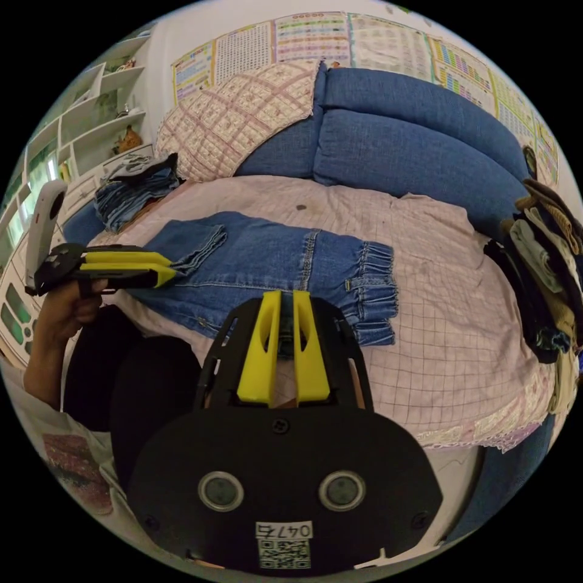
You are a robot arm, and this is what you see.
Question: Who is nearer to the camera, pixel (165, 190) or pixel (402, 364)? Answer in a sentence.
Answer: It's pixel (402, 364).

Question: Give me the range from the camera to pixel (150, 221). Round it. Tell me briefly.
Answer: Depth: 72 cm.

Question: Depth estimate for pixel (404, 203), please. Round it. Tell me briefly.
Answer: Roughly 68 cm.

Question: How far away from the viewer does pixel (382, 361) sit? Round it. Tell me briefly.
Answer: Close to 27 cm.

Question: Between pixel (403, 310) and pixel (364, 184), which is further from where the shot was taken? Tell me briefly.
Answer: Probably pixel (364, 184).

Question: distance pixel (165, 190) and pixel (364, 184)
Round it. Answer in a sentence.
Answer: The distance is about 142 cm.

